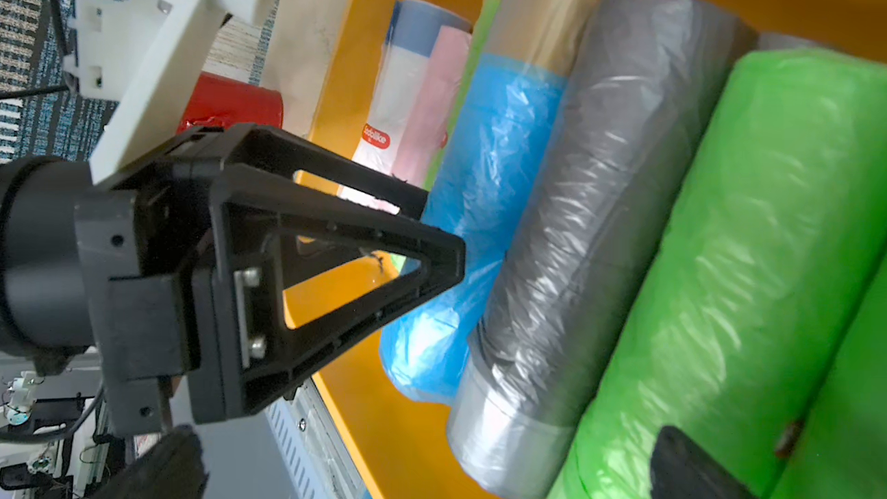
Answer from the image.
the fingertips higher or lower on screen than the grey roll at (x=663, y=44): lower
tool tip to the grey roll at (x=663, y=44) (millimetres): 111
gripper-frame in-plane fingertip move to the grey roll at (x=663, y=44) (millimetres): 63 right, then 64 up
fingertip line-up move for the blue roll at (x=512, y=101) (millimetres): 30 right, then 40 up
